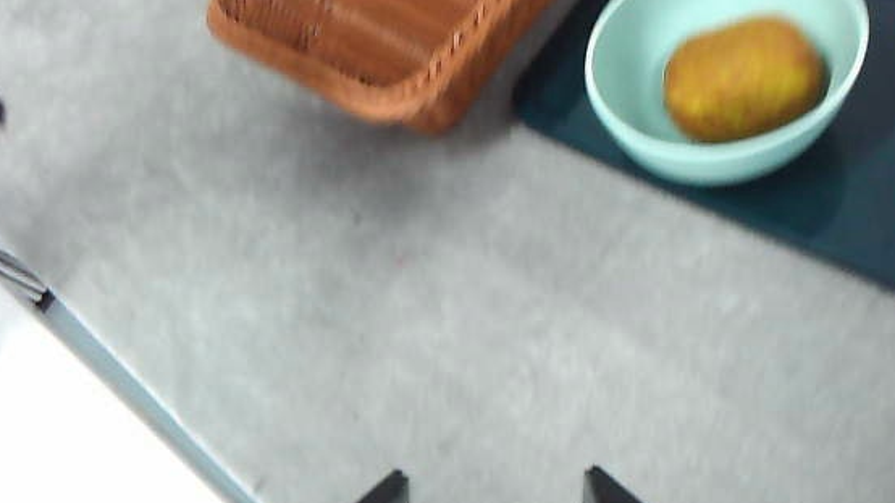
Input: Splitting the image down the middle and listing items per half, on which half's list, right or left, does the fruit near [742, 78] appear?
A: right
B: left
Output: A
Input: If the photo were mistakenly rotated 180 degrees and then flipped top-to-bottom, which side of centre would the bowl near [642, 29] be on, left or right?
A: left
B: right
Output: A
